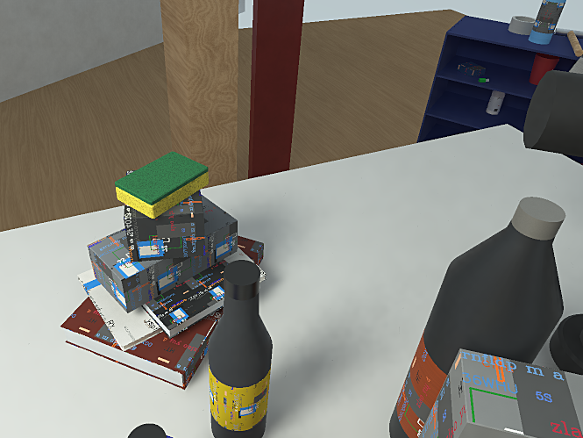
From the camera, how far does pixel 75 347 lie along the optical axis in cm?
58.7

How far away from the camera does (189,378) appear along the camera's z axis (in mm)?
562

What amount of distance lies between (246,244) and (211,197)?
177 millimetres

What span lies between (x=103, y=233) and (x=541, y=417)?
2.105ft

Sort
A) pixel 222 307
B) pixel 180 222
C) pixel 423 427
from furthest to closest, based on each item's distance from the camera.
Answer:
pixel 222 307 → pixel 180 222 → pixel 423 427

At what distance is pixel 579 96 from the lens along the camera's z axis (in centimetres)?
50.6

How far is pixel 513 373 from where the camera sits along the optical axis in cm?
36.7

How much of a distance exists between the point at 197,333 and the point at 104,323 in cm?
11.7

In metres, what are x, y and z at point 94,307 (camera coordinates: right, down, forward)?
(-0.252, 0.113, 0.600)

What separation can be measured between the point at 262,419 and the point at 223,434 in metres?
0.043

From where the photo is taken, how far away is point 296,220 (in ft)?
2.717

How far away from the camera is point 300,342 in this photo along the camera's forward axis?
0.624 meters

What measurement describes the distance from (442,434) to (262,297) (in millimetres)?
340

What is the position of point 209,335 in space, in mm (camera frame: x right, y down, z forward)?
(-102, 144, 589)

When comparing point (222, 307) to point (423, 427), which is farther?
point (222, 307)

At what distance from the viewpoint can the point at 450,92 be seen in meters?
2.397

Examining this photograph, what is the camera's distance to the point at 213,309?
598 mm

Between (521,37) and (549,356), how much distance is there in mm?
1716

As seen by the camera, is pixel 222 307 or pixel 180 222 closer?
pixel 180 222

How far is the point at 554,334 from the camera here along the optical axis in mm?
648

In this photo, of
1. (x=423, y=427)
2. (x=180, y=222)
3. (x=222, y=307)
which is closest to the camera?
(x=423, y=427)

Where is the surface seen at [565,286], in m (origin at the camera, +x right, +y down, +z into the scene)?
(0.410, 0.102, 0.753)
